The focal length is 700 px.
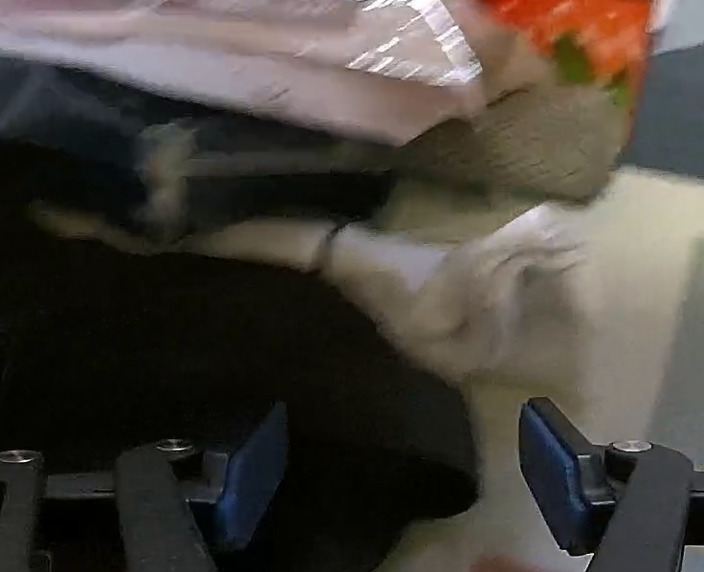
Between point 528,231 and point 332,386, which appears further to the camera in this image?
point 528,231

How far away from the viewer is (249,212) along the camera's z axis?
0.663 ft

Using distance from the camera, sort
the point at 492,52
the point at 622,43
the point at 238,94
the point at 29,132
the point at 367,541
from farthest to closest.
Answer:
the point at 622,43 > the point at 492,52 > the point at 29,132 > the point at 238,94 > the point at 367,541

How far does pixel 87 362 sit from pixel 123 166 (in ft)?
0.173

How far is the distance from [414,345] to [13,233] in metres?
0.127

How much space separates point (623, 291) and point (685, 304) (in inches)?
0.84

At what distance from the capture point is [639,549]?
6.9cm

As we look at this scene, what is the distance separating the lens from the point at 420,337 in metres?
0.187

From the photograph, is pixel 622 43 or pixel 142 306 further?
pixel 622 43

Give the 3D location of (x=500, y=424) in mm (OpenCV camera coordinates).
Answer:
(39, 37, 187)

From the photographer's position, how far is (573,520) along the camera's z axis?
0.307ft

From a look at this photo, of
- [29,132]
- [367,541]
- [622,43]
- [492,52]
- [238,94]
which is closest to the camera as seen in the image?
[367,541]

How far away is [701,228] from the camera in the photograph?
9.31 inches

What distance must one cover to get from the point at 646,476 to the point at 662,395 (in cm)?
11.5

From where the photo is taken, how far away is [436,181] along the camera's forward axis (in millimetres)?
261

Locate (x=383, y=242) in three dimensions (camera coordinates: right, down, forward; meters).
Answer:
(0.009, -0.012, 0.201)

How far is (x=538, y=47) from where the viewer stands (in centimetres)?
24.5

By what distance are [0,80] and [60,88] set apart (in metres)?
0.029

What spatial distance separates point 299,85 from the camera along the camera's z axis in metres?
0.151

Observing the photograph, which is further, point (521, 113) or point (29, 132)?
point (521, 113)

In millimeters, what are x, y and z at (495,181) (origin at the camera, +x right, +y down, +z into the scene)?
(50, -36, 243)

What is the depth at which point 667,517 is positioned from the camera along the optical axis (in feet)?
0.246

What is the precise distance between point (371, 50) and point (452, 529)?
112mm
